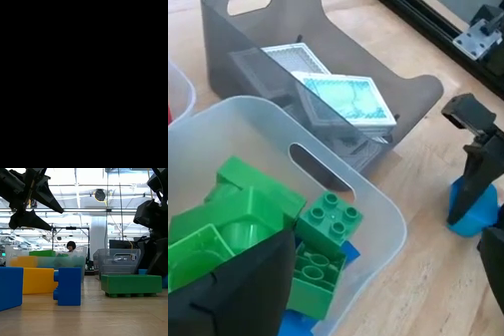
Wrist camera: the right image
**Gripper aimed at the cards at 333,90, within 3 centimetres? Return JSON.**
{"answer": false}

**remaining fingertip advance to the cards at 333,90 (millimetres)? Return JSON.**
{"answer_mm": 224}

